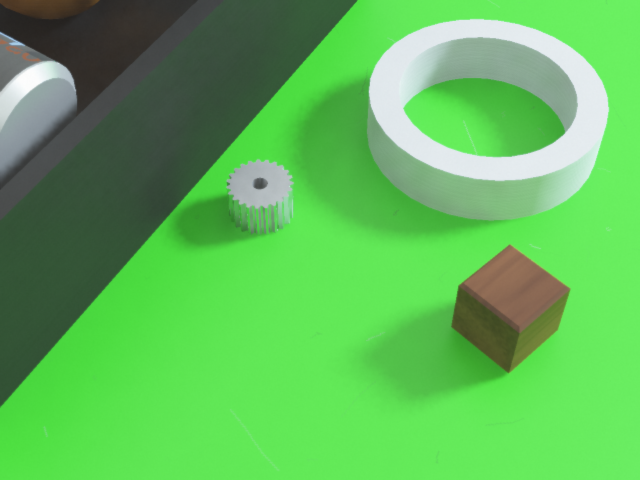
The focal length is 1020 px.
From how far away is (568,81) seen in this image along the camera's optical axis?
44.3 cm

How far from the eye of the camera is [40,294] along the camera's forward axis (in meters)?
0.359

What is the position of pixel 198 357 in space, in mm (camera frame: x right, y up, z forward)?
(-45, -44, 378)

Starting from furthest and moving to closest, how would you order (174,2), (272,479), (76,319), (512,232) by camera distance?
(174,2), (512,232), (76,319), (272,479)

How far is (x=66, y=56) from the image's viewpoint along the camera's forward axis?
483 millimetres

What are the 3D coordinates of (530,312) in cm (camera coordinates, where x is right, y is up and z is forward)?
(7.4, -2.5, 35.6)

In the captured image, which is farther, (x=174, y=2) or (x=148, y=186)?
(x=174, y=2)

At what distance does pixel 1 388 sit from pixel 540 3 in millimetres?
322

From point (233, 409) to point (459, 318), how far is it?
0.089 meters

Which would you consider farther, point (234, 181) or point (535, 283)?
point (234, 181)

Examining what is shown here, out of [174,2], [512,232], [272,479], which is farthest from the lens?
[174,2]

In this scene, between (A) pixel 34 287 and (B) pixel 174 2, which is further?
(B) pixel 174 2

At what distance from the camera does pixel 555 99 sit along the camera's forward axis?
1.505 ft

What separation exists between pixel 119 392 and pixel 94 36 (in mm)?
201

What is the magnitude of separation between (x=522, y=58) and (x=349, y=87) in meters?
0.080

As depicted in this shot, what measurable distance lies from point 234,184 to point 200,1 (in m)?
0.073

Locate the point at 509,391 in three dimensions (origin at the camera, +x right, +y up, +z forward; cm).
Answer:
(6.9, -5.5, 36.8)

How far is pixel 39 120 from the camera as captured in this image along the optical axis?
35.8cm

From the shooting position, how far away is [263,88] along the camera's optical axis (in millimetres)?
457

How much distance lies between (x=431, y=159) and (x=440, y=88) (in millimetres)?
75

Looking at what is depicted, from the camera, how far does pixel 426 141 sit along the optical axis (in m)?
0.417

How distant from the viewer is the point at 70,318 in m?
0.384

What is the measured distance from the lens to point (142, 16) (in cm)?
50.2
